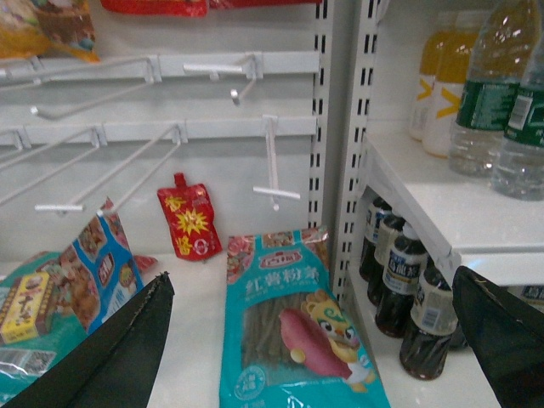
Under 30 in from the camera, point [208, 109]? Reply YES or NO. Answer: YES.
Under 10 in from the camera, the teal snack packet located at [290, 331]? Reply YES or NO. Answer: NO.
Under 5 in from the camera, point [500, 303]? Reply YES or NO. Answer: YES.
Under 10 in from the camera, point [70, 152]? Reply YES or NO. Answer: NO.
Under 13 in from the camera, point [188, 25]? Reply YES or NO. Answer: NO.
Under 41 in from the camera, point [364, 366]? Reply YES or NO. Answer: YES.
